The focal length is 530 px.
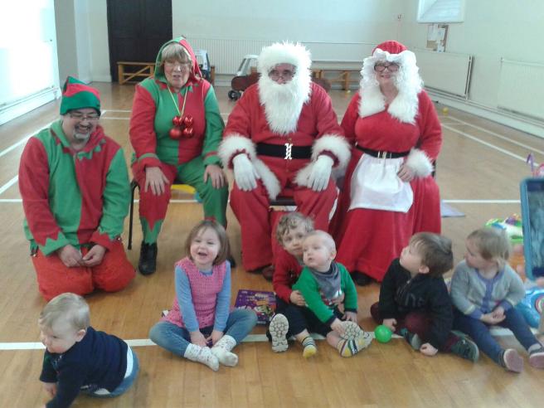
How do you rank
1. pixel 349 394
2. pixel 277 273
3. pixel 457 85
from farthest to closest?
pixel 457 85
pixel 277 273
pixel 349 394

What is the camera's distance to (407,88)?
9.52 feet

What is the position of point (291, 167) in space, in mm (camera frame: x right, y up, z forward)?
(109, 207, 2984)

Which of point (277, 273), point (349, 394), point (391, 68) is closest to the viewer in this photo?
point (349, 394)

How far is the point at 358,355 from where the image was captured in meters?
2.22

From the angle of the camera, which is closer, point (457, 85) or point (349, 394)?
point (349, 394)

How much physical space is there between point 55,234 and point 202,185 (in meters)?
0.87

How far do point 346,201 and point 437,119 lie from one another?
2.26 feet

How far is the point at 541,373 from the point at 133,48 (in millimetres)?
10842

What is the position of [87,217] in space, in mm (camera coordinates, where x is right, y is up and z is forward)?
(-901, -67, 2602)

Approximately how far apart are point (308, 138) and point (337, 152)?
0.22 m

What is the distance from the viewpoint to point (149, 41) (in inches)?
444

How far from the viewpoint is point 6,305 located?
2496mm

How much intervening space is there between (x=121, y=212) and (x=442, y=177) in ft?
10.8

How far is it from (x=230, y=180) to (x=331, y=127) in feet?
6.09

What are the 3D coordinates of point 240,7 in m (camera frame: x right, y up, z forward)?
(-0.66, 4.08, 11.04)

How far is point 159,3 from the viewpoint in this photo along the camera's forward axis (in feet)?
36.3

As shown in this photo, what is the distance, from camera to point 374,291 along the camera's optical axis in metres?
2.81

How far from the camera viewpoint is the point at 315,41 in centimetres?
1134

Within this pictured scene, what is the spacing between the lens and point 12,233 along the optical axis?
3344mm

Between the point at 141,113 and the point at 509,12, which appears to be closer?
the point at 141,113

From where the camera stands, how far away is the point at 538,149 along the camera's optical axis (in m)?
6.16

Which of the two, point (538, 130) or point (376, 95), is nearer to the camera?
point (376, 95)
